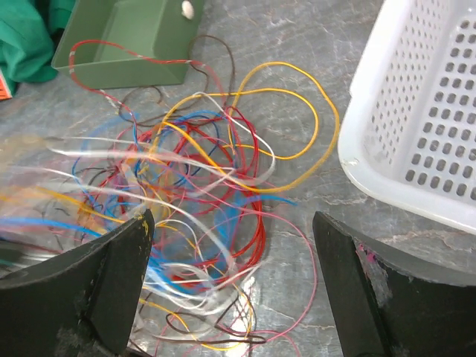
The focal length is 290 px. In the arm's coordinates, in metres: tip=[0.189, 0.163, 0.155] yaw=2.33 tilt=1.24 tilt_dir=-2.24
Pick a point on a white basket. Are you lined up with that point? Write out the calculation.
White basket: pixel (407, 140)
Where the gripper would land if lowered vertically: (293, 248)
Gap right in the image: about 0.111 m
Gap up in the image: about 0.088 m
Image right, in the arm's axes = (cos(yaw), sin(yaw)) = (cos(2.33), sin(2.33)) = (-0.688, 0.725)
Image up, in the arm's axes = (-sin(yaw), cos(yaw)) = (-0.725, -0.688)
Move = gap right * image right + gap up * image up = 0.111 * (-0.688, 0.725) + 0.088 * (-0.725, -0.688) = (-0.140, 0.020) m
Target = tip + move = (0.189, 0.163) + (-0.140, 0.020) = (0.049, 0.183) m
Distance to move = sqrt((-0.140)^2 + 0.020^2) = 0.141 m
Lined up (within 0.02 m)? 0.141 >= 0.02, so no
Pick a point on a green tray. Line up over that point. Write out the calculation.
Green tray: pixel (144, 35)
Where the gripper would land if lowered vertically: (293, 248)
Gap right in the image: about -0.208 m
Gap up in the image: about 0.338 m
Image right, in the arm's axes = (cos(yaw), sin(yaw)) = (cos(2.33), sin(2.33)) = (-0.688, 0.725)
Image up, in the arm's axes = (-sin(yaw), cos(yaw)) = (-0.725, -0.688)
Move = gap right * image right + gap up * image up = -0.208 * (-0.688, 0.725) + 0.338 * (-0.725, -0.688) = (-0.102, -0.383) m
Target = tip + move = (0.189, 0.163) + (-0.102, -0.383) = (0.087, -0.220) m
Distance to move = sqrt((-0.102)^2 + (-0.383)^2) = 0.396 m
Lined up already (within 0.02 m)? 0.396 >= 0.02, so no
